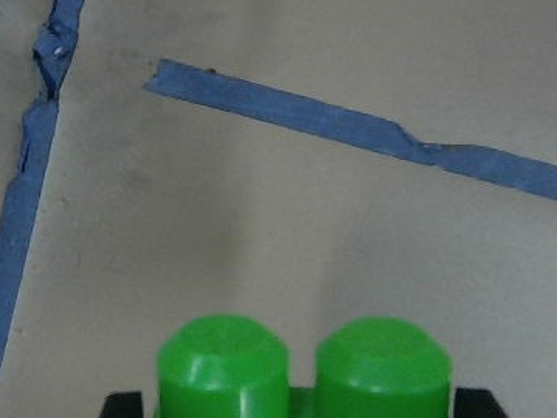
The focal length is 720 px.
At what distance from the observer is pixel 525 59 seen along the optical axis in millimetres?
231

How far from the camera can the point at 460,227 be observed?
0.784 feet

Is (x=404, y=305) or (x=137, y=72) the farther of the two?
(x=404, y=305)

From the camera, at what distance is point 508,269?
0.244m

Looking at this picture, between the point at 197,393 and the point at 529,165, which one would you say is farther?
the point at 529,165

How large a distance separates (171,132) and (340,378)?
108 mm

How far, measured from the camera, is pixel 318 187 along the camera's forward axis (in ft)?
0.759

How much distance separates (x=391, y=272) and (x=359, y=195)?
2.9 cm

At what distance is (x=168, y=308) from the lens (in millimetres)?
236

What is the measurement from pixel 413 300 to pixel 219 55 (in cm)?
10.3

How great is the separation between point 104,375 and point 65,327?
0.021 metres

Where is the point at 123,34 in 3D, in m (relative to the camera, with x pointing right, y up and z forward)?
(-0.047, 0.053, 0.214)

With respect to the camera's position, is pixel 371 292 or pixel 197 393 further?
pixel 371 292

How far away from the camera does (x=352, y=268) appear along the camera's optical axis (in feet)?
0.785

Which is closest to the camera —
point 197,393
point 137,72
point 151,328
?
point 197,393

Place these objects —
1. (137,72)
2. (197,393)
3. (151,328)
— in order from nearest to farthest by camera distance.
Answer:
(197,393), (137,72), (151,328)

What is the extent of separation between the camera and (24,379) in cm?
23.7

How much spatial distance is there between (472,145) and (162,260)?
0.351 feet

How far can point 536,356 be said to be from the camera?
0.253m

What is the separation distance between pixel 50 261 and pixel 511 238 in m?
0.151

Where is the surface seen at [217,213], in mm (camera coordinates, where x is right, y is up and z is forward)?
(-19, -1, 230)

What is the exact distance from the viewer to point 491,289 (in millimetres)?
245

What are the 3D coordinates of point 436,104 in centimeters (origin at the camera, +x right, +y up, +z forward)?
(5.0, 3.3, 22.9)
